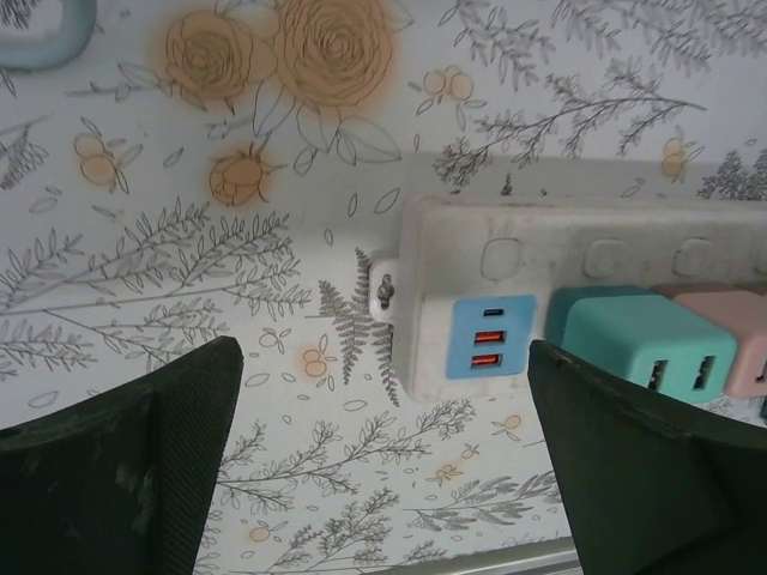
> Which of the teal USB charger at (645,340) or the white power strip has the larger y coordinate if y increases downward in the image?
The teal USB charger.
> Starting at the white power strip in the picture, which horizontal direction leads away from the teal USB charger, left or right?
Left.
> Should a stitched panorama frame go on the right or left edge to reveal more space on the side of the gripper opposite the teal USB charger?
Left.
